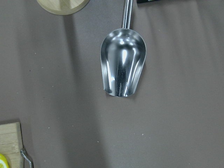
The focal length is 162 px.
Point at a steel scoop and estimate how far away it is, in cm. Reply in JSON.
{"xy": [123, 66], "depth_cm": 35.3}
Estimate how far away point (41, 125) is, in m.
0.378
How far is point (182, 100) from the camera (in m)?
0.373
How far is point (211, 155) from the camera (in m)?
0.362
